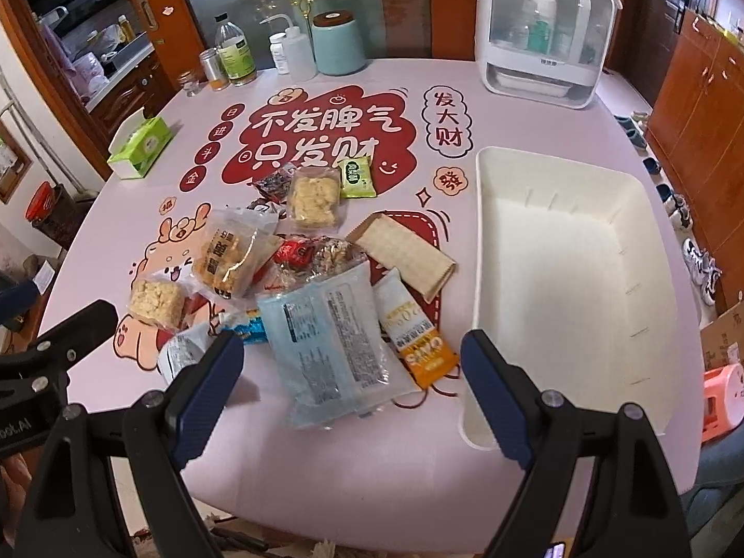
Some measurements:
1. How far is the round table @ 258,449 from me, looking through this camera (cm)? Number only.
27.2
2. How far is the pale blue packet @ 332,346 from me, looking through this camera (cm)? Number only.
29.5
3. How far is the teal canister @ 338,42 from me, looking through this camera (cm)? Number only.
55.9
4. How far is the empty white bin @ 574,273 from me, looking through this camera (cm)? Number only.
32.0
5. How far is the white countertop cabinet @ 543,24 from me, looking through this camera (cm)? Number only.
38.8
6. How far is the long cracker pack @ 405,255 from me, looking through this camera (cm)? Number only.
35.7
